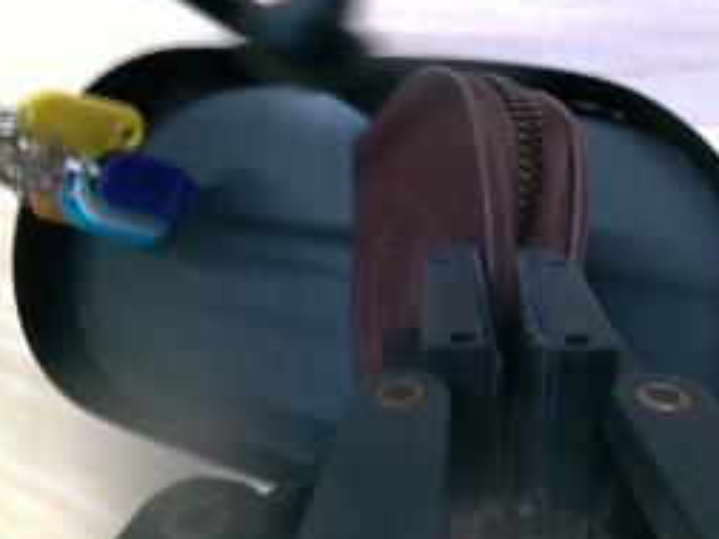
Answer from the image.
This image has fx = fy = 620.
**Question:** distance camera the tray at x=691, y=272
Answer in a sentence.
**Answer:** The distance from the camera to the tray at x=691, y=272 is 18.5 cm.

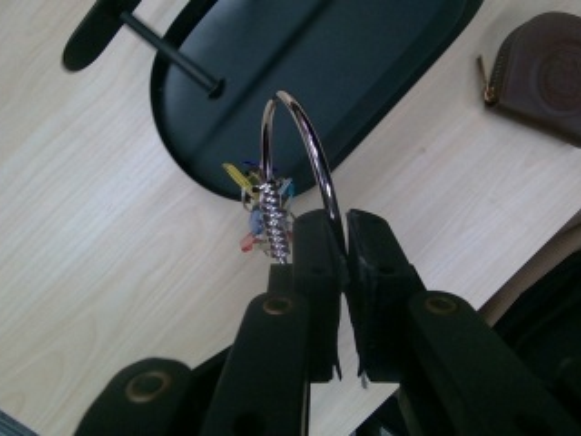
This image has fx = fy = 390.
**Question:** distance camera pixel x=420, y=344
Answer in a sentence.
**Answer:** The distance from the camera to pixel x=420, y=344 is 6.5 cm.

